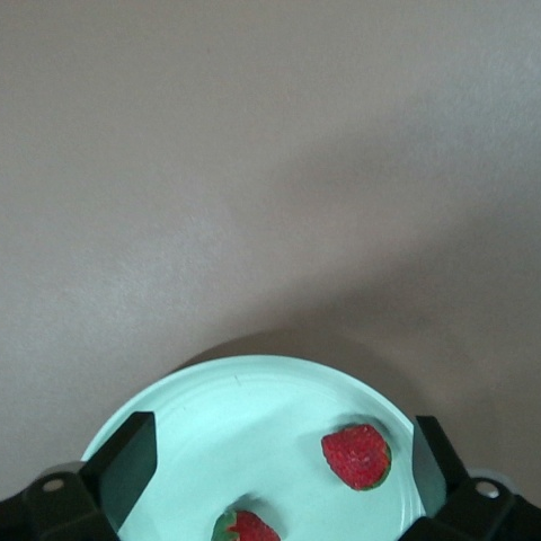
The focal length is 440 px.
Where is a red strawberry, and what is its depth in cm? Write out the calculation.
Pixel: (356, 451)
Edges: (348, 427), (370, 488)
Size in pixels = √((370 - 348)² + (488 - 427)²) = 65 px
Actual size ≈ 3.1 cm
Depth = focal length × actual size / size in pixels = 440 × 3.1 / 65 = 21.0 cm
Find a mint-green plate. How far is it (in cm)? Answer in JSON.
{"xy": [244, 422], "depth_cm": 23.6}
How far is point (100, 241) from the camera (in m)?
0.229
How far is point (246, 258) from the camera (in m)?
0.232
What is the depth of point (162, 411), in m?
0.228
